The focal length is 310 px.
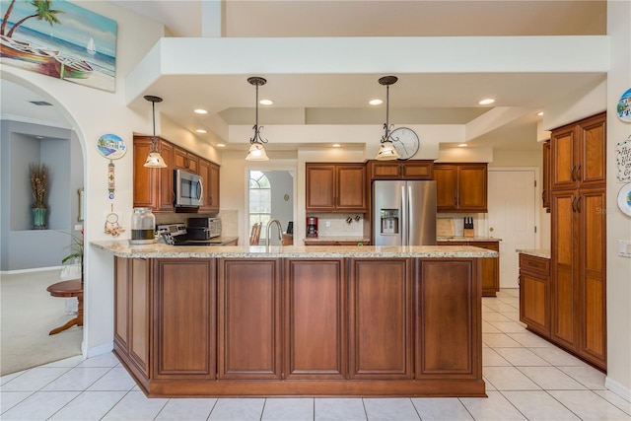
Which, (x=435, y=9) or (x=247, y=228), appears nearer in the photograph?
(x=435, y=9)

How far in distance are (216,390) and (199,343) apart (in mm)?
360

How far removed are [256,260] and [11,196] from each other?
6.71m

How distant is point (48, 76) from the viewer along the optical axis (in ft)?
8.77

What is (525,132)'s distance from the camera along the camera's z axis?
4.21m

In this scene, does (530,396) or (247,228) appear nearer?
(530,396)

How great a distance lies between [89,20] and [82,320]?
308 centimetres

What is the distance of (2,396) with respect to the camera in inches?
89.3

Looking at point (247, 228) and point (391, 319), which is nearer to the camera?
point (391, 319)

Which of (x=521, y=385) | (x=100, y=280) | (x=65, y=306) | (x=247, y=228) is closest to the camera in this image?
(x=521, y=385)

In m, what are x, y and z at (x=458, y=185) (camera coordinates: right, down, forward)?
(2.36, -0.41, 5.16)

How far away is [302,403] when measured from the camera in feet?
7.16

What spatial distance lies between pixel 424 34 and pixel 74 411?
4.48 metres

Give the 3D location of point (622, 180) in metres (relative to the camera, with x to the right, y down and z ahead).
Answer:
(2.22, -0.21, 2.27)

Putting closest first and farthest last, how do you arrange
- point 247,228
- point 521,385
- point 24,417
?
point 24,417, point 521,385, point 247,228

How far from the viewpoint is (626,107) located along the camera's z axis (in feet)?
7.36

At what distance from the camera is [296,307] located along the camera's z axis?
2.30 metres

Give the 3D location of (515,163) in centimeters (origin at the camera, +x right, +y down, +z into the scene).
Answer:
(343, -81, 539)

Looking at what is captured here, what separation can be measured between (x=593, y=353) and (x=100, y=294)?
4.38 m

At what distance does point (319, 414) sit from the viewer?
206 cm

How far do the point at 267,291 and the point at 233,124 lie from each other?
144 inches

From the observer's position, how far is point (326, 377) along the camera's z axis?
2.28m

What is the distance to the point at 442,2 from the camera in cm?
291
